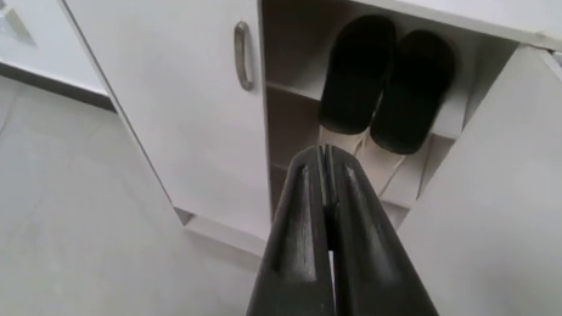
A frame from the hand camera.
Query: the spot at pixel column 416, row 136 further from lens than the spot at pixel column 301, row 9
1: Yes 2: No
Result: 2
Query: how far is it the spot at pixel column 301, row 9 to the spot at pixel column 313, row 11
1: 0.046m 2: 0.023m 3: 0.006m 4: 0.012m
Result: 2
Query: How far away does the spot at pixel column 442, row 68 sit from the point where this was shot?
1: 0.814m 2: 0.399m 3: 0.570m 4: 1.162m
Result: 3
Query: From where this photo was taken, how far away is the spot at pixel column 398, row 39?
1: 0.623m 2: 1.323m
Result: 1
Query: What depth would a depth sensor at the camera report for the spot at pixel column 354, row 16?
1: 0.653m 2: 1.269m
Result: 1
Query: Based on this photo, what's the distance between the spot at pixel column 354, row 16 and the spot at pixel column 398, row 39?
1: 0.135m 2: 0.083m
Result: 2
Query: What's the depth of the spot at pixel column 313, row 11 in this frame?
1: 0.201m 2: 0.110m 3: 0.367m 4: 0.671m
Result: 4
Query: The spot at pixel column 324, row 44: less than 2m from camera?
1: No 2: Yes
Result: 2
